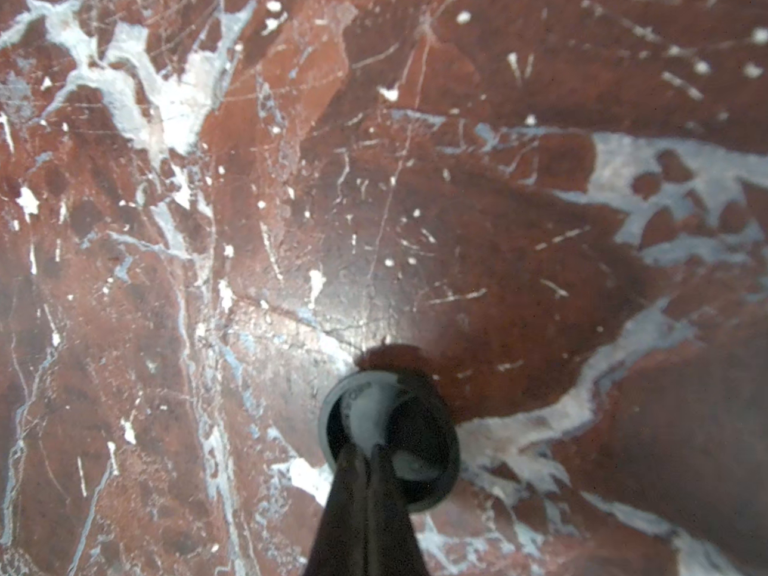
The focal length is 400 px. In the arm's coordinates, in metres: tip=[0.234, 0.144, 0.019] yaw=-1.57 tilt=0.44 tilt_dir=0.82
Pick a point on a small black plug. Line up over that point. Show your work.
Small black plug: at (427, 428)
Spot straight below the gripper: (377, 433)
Offset right in the image ~ 0.013 m
Offset up in the image ~ 0.003 m
Image right, in the arm's axes = (cos(yaw), sin(yaw)) = (cos(-1.57), sin(-1.57)) = (0.001, -1.000)
Image up, in the arm's axes = (-sin(yaw), cos(yaw)) = (1.000, 0.001)
Move = offset right * image right + offset up * image up = 0.013 * (0.001, -1.000) + 0.003 * (1.000, 0.001) = (0.003, -0.013) m
Goal = tip + move = (0.234, 0.144) + (0.003, -0.013) = (0.237, 0.131) m
Length of the move = sqrt(0.003**2 + (-0.013)**2) = 0.013 m
Lined up before the move (within 0.02 m)? 0.013 < 0.02, so yes
